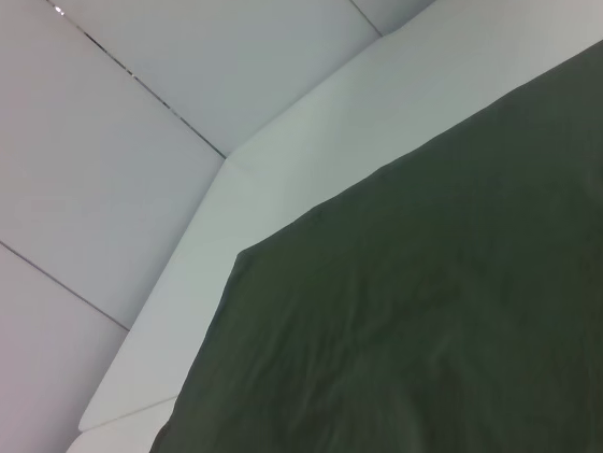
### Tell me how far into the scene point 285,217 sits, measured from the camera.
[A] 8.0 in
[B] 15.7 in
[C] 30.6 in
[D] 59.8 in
C

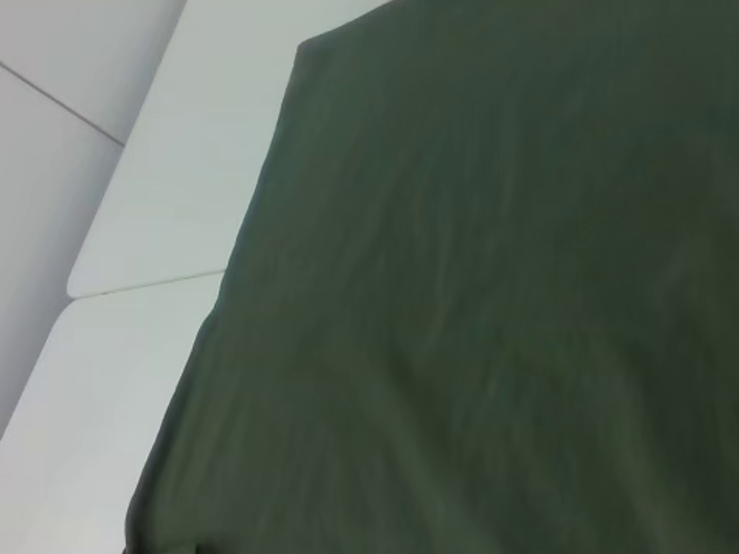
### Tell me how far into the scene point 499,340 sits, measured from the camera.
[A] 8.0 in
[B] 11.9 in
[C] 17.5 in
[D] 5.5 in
C

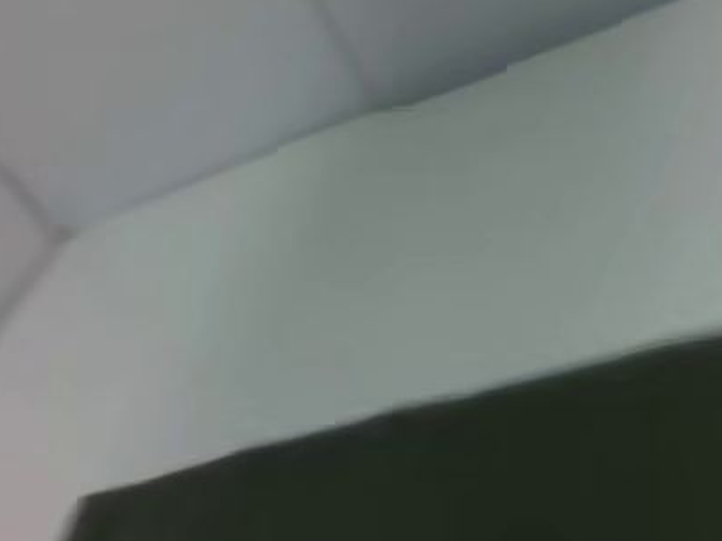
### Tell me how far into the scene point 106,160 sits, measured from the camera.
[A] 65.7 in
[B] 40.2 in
B

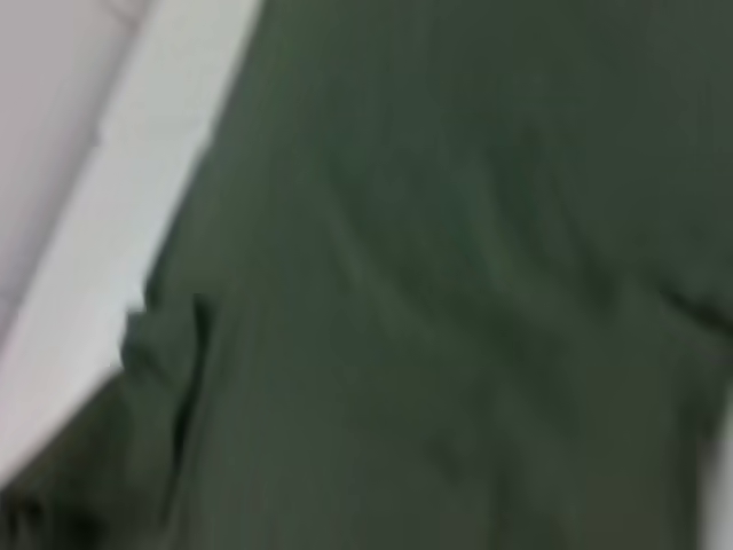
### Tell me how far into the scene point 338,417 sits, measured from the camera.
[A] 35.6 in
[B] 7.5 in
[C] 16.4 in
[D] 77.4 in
C

